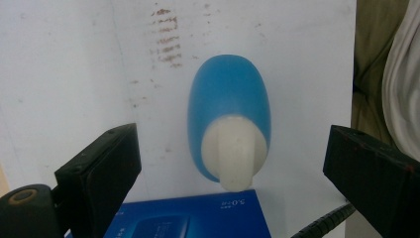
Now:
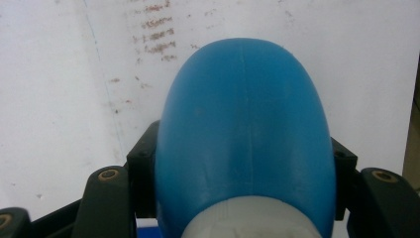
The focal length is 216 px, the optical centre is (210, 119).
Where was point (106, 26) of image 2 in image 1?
[130, 42]
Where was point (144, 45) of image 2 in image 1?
[157, 56]
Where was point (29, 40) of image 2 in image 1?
[70, 51]
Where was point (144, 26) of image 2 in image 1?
[158, 42]
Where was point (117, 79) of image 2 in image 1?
[136, 81]
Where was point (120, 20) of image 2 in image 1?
[140, 37]
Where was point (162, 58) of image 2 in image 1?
[171, 65]
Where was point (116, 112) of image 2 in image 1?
[134, 106]
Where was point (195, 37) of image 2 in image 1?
[196, 50]
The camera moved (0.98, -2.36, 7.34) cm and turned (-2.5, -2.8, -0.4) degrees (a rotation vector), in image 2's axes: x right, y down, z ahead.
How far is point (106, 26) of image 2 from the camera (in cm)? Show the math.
In image 1: (130, 42)
Lens distortion: small
Without the rotation = (130, 42) rotated by (2.5, 2.8, 0.4) degrees = (141, 32)
Shift in x = 141 − 106 = 35 px
Pixels from centre = 141 − 210 = -69 px
Depth = (focal length × move right − pixels from centre × move ahead) ÷ shift = (216 × 0.98 − (-69) × 7.34) ÷ 35 = (211.68 − (-506.46)) ÷ 35 = 718.14 ÷ 35 = 20.5 cm
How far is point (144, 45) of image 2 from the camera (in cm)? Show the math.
In image 1: (157, 56)
Lens distortion: small
Without the rotation = (157, 56) rotated by (2.5, 2.8, 0.4) degrees = (168, 46)
Shift in x = 168 − 144 = 24 px
Pixels from centre = 168 − 210 = -42 px
Depth = (focal length × move right − pixels from centre × move ahead) ÷ shift = (216 × 0.98 − (-42) × 7.34) ÷ 24 = (211.68 − (-308.28)) ÷ 24 = 519.96 ÷ 24 = 21.7 cm
